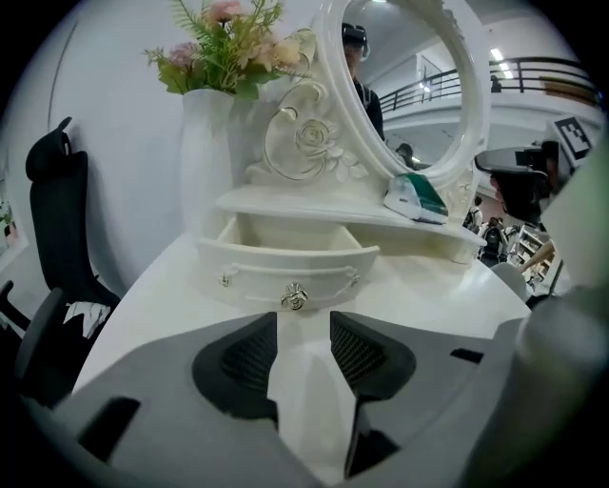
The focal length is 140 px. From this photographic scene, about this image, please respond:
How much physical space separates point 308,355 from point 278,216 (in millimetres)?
163

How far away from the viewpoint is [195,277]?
0.17 m

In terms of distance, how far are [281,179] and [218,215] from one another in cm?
13.7

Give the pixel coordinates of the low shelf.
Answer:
[314,203]

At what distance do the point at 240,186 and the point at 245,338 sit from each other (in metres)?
0.26

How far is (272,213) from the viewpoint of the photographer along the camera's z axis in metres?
0.16

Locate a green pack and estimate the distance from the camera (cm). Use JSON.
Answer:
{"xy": [416, 197], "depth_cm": 21.0}

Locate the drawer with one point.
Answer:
(286,268)

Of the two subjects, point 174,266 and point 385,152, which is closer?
point 174,266

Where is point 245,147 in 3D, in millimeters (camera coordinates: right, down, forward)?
(-119, -194, 245)

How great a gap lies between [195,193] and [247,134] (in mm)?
166

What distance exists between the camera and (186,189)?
16.9 cm

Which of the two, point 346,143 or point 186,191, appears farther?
point 346,143

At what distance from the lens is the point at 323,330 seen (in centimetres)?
15.0

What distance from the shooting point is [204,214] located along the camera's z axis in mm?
190

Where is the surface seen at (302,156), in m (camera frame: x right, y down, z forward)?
(-0.004, -0.159, 0.240)

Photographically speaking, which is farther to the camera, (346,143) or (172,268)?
(346,143)

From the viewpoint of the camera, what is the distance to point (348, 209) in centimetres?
20.0

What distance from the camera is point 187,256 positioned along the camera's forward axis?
198mm

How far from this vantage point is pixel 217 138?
15.8 cm
